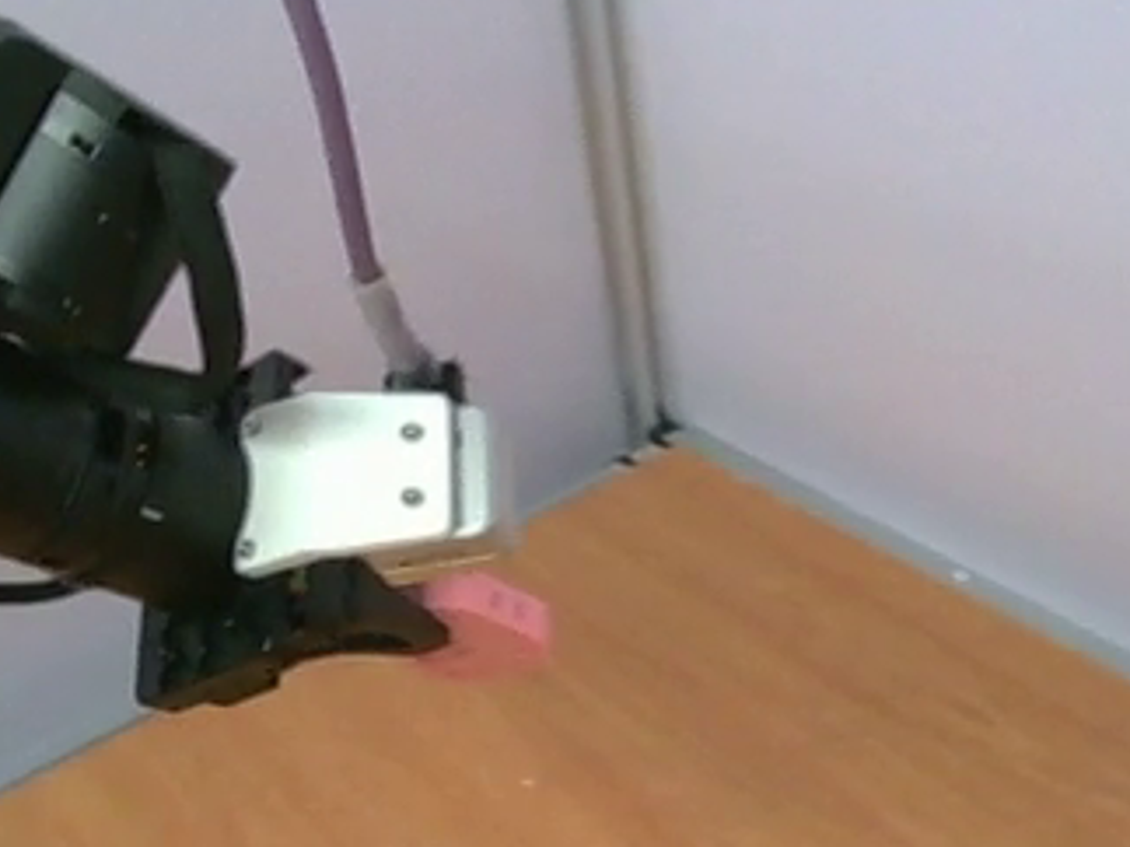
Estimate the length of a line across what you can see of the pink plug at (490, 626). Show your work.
Real size: about 3.8 cm
Edges: (449, 626), (551, 626)
Size in the image = 551 - 449 = 102 px
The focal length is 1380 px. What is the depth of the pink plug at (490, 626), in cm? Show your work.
Distance from the camera = focal length * real size / size in the image = 1380 * 3.8 / 102 = 51.4 cm
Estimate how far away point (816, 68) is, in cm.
67.8
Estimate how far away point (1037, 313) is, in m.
0.63
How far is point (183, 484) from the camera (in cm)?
37.9
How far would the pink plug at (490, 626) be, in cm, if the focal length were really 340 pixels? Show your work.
Distance from the camera = focal length * real size / size in the image = 340 * 3.8 / 102 = 12.7 cm
